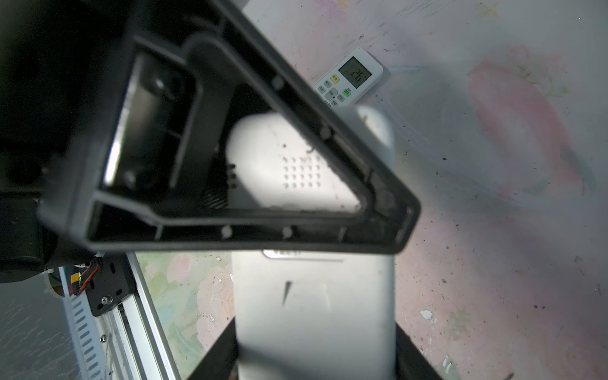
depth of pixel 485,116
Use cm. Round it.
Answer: 26 centimeters
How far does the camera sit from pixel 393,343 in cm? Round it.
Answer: 7 centimeters
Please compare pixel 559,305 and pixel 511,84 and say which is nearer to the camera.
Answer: pixel 559,305
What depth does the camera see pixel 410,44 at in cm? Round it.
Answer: 30 centimeters
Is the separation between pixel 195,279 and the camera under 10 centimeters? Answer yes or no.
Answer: no
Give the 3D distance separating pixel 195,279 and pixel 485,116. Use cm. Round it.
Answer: 43 centimeters
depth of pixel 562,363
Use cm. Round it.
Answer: 21 centimeters
